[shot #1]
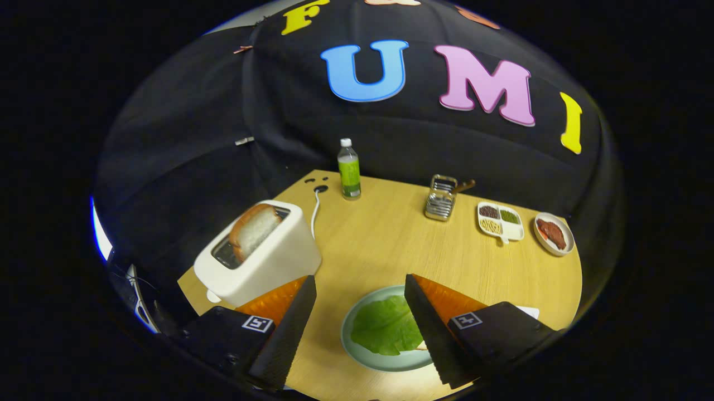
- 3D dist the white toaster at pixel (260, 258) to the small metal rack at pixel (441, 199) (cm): 47
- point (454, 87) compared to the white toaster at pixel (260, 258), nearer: white toaster at pixel (260, 258)
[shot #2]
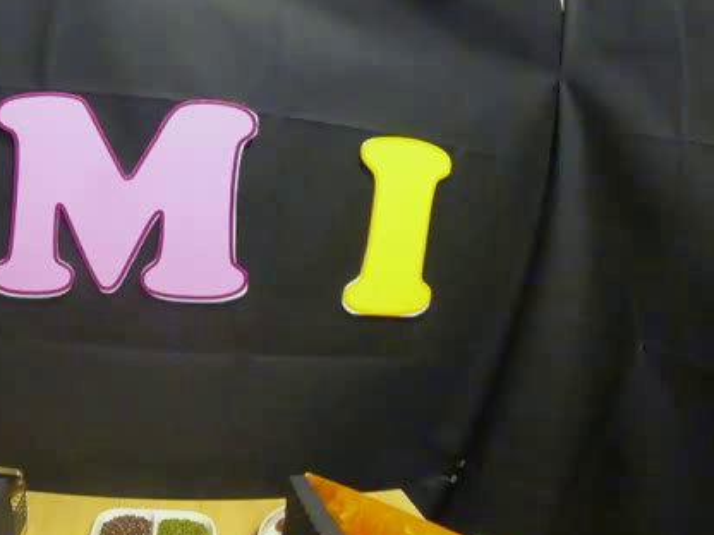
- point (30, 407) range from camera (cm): 68
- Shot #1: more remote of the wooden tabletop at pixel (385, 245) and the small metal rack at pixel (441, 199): small metal rack
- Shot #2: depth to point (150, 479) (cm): 77
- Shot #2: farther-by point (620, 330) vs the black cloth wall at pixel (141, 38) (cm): 27
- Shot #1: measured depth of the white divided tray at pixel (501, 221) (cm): 42
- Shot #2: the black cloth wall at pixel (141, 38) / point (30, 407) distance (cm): 63
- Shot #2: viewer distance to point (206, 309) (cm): 77
